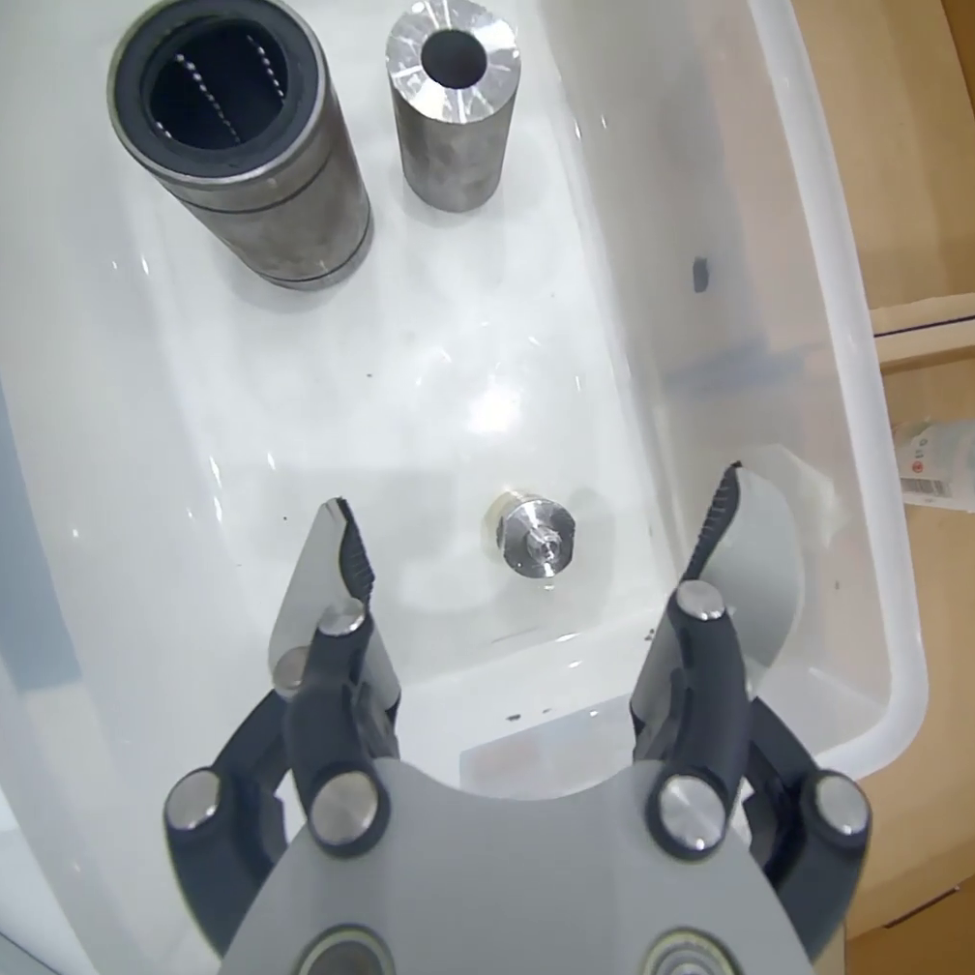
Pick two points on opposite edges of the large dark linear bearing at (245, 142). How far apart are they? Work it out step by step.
Actual span ≈ 4.9 cm
Endpoints: (185, 206), (325, 60)
Apparent span = √((325 − 185)² + (206 − 60)²) = 202 px
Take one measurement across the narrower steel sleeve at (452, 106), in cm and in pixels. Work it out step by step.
Actual span ≈ 3.5 cm
Endpoints: (393, 106), (513, 106)
Apparent span = 513 − 393 = 120 px
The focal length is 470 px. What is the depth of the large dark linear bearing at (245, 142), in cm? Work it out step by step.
Distance from the camera = focal length × actual span ÷ apparent span = 470 × 4.9 ÷ 202 = 11.4 cm
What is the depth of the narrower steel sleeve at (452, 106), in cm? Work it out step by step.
Distance from the camera = focal length × actual span ÷ apparent span = 470 × 3.5 ÷ 120 = 13.7 cm
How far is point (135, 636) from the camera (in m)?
0.167
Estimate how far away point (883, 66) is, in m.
0.198
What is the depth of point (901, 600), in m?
0.106
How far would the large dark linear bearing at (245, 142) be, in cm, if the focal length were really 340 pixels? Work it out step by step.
Distance from the camera = focal length × actual span ÷ apparent span = 340 × 4.9 ÷ 202 = 8.2 cm
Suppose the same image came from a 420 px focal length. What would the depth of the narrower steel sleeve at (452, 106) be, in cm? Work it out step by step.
Distance from the camera = focal length × actual span ÷ apparent span = 420 × 3.5 ÷ 120 = 12.2 cm
